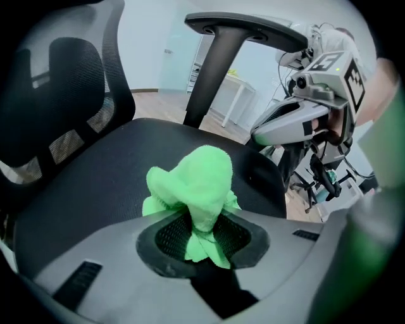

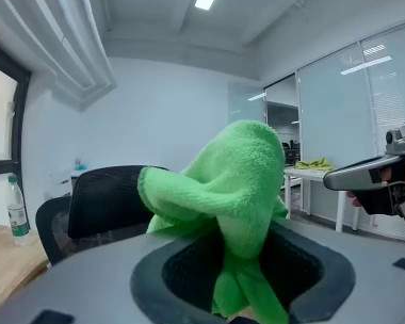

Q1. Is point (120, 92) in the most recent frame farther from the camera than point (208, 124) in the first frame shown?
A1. Yes

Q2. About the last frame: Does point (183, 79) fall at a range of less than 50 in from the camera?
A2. No

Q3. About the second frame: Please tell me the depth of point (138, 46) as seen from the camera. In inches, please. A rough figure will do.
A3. 94 in

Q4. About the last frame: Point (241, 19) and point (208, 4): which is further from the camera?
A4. Point (241, 19)

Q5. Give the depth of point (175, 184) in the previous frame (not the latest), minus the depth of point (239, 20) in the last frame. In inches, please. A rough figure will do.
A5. -90 in

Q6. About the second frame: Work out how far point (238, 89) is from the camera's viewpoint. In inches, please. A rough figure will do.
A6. 117 in

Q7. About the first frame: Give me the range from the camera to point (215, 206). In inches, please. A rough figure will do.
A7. 3 in

